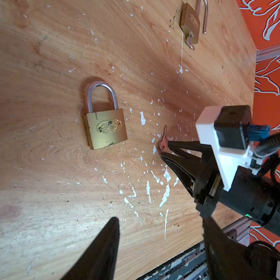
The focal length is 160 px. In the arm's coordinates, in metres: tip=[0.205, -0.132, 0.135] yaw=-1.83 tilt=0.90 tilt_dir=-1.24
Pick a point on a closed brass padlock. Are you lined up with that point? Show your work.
Closed brass padlock: at (105, 130)
Spot straight below the gripper: (78, 181)
Error right in the image ≈ 0.025 m
Error up in the image ≈ 0.055 m
Image right, in the arm's axes = (cos(yaw), sin(yaw)) = (cos(-1.83), sin(-1.83)) = (-0.256, -0.967)
Image up, in the arm's axes = (-sin(yaw), cos(yaw)) = (0.967, -0.256)
Move = error right · image right + error up · image up = 0.025 · (-0.256, -0.967) + 0.055 · (0.967, -0.256) = (0.047, -0.038) m
New position = tip + move = (0.205, -0.132) + (0.047, -0.038) = (0.252, -0.170) m
Distance to move = √(0.047² + (-0.038)²) = 0.060 m
Lined up (within 0.02 m)? 0.060 ≥ 0.02, so no
